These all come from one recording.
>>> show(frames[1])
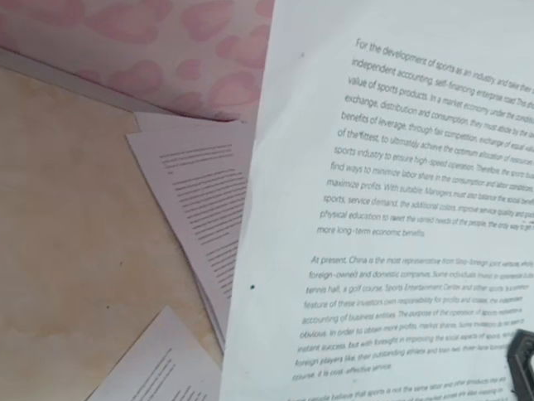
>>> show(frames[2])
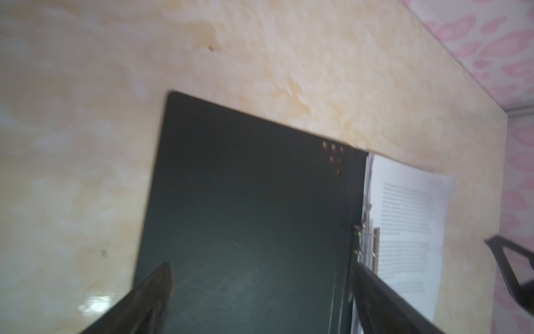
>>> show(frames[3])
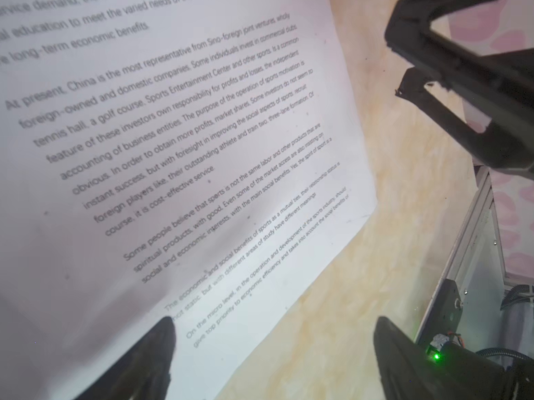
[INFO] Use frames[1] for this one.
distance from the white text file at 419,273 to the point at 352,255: 39 millimeters
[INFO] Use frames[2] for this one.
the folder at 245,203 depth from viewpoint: 200 millimeters
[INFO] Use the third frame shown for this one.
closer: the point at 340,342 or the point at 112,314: The point at 112,314
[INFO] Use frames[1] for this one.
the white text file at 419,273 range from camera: 259 millimeters
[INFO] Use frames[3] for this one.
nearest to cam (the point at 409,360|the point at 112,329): The point at 409,360
